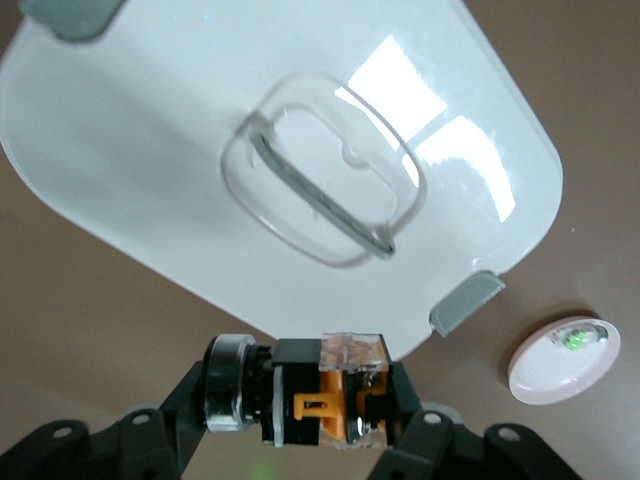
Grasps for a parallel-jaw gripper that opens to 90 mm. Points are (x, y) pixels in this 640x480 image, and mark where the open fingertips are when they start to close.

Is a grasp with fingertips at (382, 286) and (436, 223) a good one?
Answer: No

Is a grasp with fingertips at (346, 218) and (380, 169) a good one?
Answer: No

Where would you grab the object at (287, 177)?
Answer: [[335, 251], [373, 208]]

